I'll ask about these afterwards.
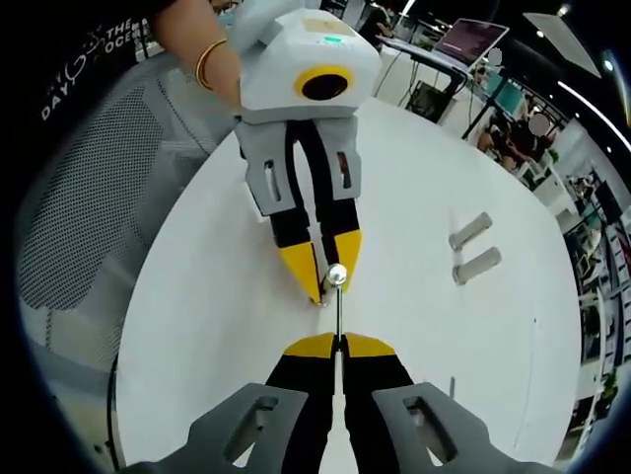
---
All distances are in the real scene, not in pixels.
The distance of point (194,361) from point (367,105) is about 52 centimetres.
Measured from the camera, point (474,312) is 20 centimetres away.
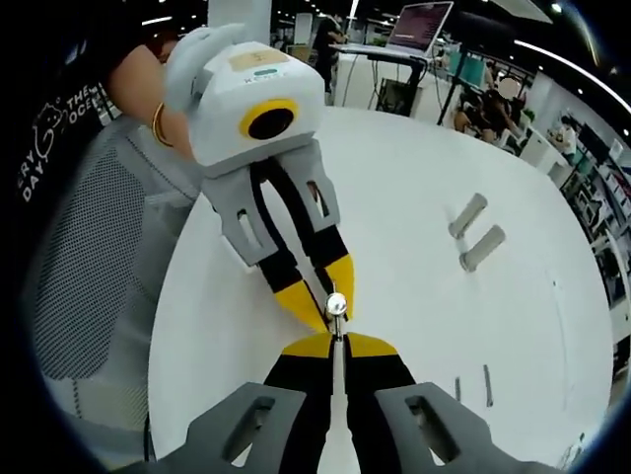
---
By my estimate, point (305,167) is 13 centimetres from the camera.
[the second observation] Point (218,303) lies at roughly 17 centimetres from the camera.
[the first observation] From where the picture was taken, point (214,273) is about 17 centimetres away.
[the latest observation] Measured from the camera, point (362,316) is 18 centimetres away.
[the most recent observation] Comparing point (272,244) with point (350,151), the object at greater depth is point (350,151).
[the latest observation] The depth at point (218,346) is 15 centimetres.
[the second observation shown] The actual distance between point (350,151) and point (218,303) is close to 29 centimetres.
